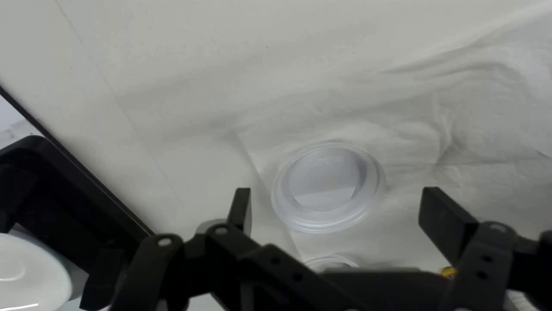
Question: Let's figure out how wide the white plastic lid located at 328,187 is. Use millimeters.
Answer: 90 millimeters

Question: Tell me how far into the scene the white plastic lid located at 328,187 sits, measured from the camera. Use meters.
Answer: 0.270 meters

